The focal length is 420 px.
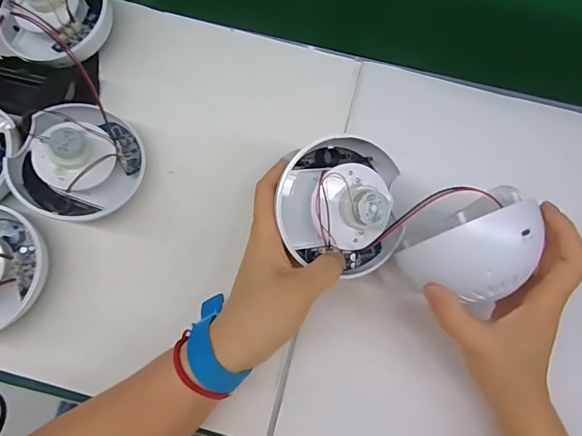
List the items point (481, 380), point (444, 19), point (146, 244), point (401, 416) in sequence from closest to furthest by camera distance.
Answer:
point (481, 380) → point (401, 416) → point (146, 244) → point (444, 19)

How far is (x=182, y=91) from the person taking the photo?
16.81 inches

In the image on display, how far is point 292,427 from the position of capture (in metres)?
0.372

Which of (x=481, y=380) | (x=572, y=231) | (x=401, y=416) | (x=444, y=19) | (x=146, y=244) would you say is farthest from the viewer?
(x=444, y=19)

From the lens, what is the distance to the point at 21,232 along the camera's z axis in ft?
1.210

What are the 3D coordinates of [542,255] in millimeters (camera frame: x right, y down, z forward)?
(180, 26, 298)

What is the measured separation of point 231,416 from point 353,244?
7.15 inches

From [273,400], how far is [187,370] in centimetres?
10.8

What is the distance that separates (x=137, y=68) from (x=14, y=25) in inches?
4.88

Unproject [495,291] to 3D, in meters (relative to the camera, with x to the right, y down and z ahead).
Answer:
(0.140, 0.049, 0.289)

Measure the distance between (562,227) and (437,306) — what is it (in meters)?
0.102

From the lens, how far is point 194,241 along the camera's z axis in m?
0.416

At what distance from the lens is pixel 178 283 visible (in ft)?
1.362

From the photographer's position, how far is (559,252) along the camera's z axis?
0.288 m

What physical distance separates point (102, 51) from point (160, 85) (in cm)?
7.1

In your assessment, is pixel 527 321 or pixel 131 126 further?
pixel 131 126

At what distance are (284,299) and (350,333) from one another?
0.119m

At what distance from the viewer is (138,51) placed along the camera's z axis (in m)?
0.419

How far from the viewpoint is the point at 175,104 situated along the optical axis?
424mm

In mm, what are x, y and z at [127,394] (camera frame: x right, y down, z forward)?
(-115, 122, 310)

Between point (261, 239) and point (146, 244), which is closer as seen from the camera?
point (261, 239)

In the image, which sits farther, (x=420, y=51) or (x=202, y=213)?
(x=420, y=51)

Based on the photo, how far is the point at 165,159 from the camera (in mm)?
410
